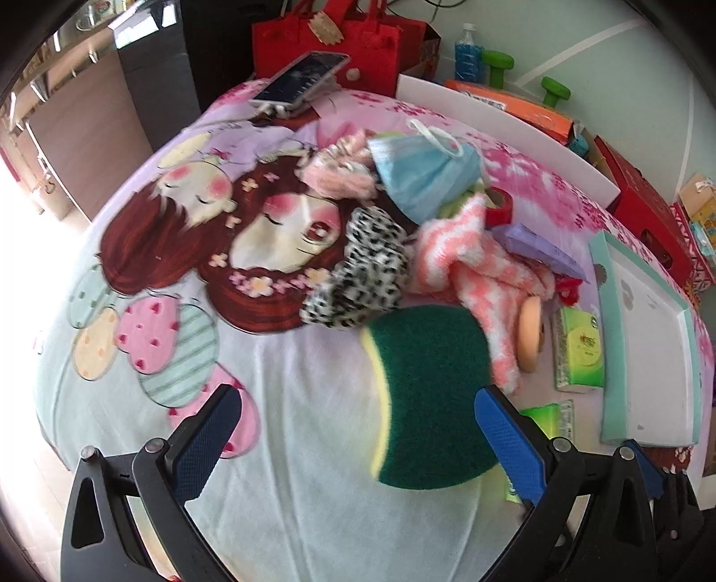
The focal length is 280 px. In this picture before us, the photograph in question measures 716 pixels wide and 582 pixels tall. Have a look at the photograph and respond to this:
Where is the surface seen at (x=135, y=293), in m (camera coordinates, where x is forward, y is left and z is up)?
(0.167, 0.176, 0.011)

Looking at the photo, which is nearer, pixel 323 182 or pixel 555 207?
pixel 323 182

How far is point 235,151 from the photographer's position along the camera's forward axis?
0.224 m

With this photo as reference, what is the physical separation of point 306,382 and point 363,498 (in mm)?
78

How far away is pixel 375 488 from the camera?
0.437ft

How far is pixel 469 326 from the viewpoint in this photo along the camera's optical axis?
0.470ft

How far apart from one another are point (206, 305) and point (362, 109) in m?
0.309

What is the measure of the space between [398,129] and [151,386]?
35.3cm

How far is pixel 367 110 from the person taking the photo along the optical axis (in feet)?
0.962

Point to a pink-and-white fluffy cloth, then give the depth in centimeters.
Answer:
(475, 269), 14.5 centimeters

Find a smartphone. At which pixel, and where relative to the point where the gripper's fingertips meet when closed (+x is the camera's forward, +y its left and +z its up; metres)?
(300, 81), offset (0.141, 0.075, 0.340)

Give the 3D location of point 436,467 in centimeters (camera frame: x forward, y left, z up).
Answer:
(11.4, -3.9, -7.8)

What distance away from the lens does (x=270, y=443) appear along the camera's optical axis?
14.0cm

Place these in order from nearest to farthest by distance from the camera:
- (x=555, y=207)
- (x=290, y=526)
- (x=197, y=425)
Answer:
(x=197, y=425) → (x=290, y=526) → (x=555, y=207)

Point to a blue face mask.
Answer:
[425,175]

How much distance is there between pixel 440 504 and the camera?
0.424ft

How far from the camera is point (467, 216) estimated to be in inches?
5.95

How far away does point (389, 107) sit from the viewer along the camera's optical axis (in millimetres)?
304

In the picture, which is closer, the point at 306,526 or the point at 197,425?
the point at 197,425

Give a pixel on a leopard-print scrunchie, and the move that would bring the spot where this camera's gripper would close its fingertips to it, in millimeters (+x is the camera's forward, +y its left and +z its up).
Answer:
(363, 273), offset (-3, -3, 51)

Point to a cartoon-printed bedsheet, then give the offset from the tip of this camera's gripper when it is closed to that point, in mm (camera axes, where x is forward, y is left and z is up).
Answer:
(278, 430), offset (13, 45, -36)

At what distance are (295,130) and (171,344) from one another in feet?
0.833
